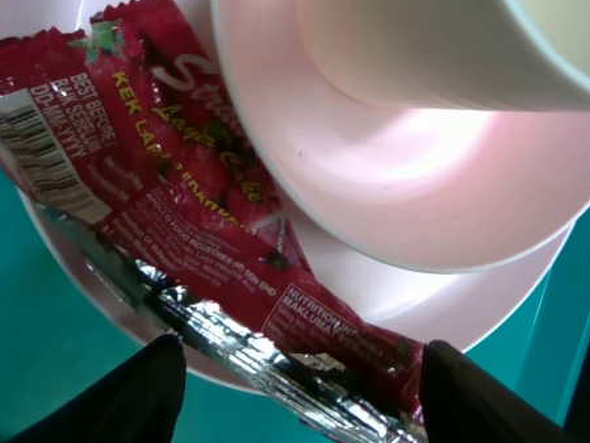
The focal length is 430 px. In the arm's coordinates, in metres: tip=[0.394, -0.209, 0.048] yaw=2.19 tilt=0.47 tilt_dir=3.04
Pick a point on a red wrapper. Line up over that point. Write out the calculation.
Red wrapper: at (103, 105)
Where the gripper would land: (300, 358)
Gap right in the image ≈ -0.041 m
Gap up in the image ≈ 0.056 m
Image right, in the arm's axes = (cos(yaw), sin(yaw)) = (cos(2.19), sin(2.19)) = (-0.580, 0.814)
Image up, in the arm's axes = (-sin(yaw), cos(yaw)) = (-0.814, -0.580)
Move = gap right × image right + gap up × image up = -0.041 × (-0.580, 0.814) + 0.056 × (-0.814, -0.580) = (-0.022, -0.066) m
New position = tip + move = (0.394, -0.209) + (-0.022, -0.066) = (0.372, -0.275) m
Distance to move = √((-0.022)² + (-0.066)²) = 0.070 m
Lined up already (within 0.02 m)? 0.070 ≥ 0.02, so no
